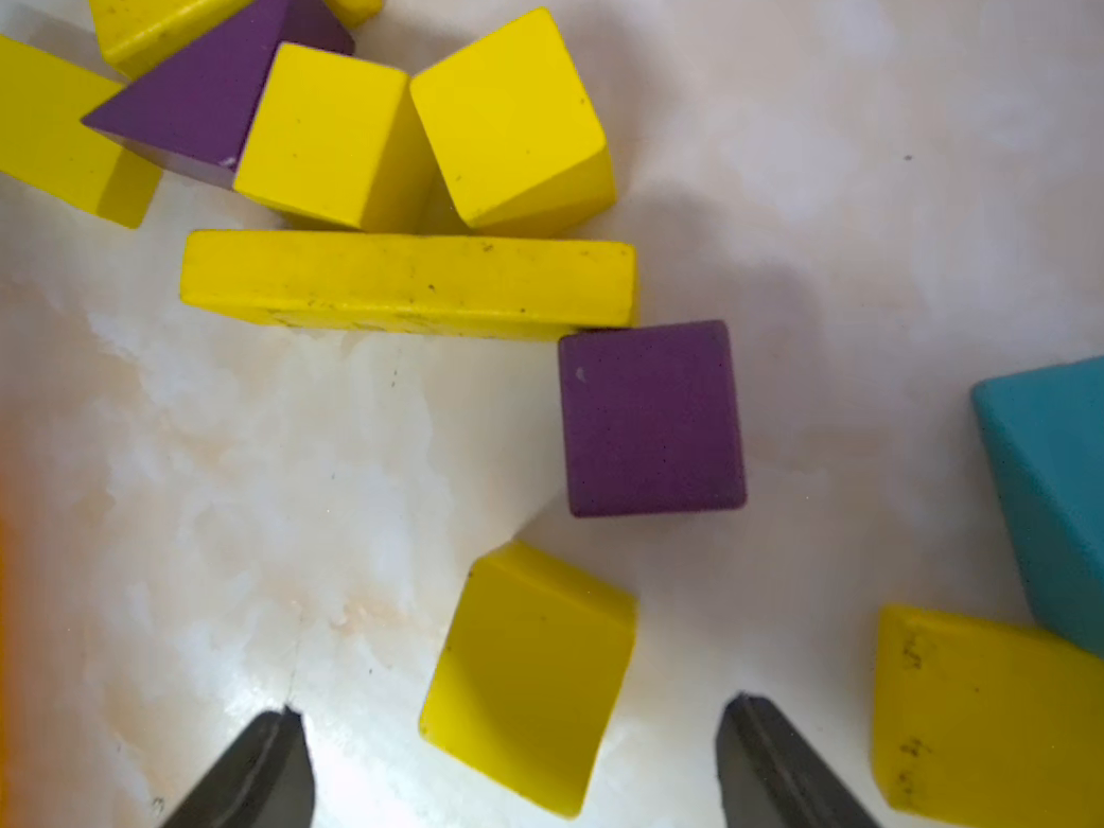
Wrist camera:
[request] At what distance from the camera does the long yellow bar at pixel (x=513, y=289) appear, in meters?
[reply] 0.128 m
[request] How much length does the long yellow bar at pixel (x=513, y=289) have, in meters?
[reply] 0.089 m
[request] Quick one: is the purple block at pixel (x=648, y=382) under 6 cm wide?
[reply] Yes
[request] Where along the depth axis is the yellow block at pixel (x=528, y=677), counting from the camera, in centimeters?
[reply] 11.9 cm
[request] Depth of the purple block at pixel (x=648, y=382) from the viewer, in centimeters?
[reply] 12.2 cm
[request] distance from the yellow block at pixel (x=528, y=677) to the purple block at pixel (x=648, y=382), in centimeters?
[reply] 5.0 cm
